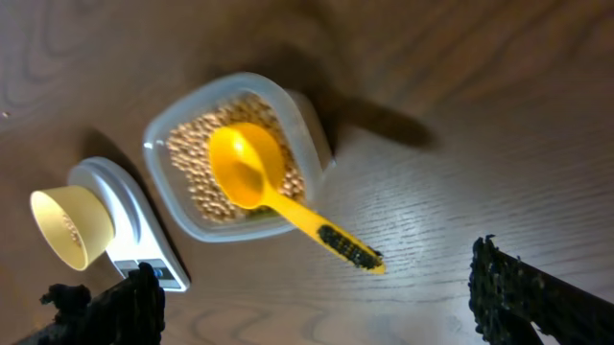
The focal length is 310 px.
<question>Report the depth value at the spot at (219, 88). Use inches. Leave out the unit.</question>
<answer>8.6</answer>
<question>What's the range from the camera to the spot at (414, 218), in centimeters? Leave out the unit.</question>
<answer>25.9</answer>
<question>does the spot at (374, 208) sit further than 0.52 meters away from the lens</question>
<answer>Nope.</answer>
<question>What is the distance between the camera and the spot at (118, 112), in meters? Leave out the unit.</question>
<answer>0.394</answer>
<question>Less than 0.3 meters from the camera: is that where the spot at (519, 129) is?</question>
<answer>Yep.</answer>
